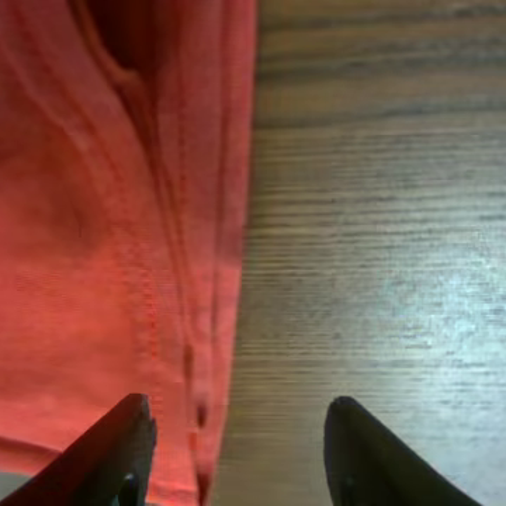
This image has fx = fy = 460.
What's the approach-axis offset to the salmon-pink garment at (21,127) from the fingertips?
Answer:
42 mm
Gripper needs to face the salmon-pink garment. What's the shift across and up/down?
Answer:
Left 53 mm; up 53 mm
